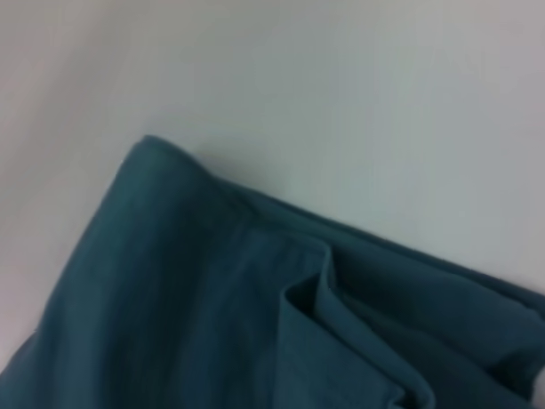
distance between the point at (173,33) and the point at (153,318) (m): 0.21
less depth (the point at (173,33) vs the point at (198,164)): point at (198,164)
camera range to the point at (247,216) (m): 0.31
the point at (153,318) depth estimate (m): 0.28
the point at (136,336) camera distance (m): 0.27
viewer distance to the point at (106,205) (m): 0.30
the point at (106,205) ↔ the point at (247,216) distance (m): 0.08
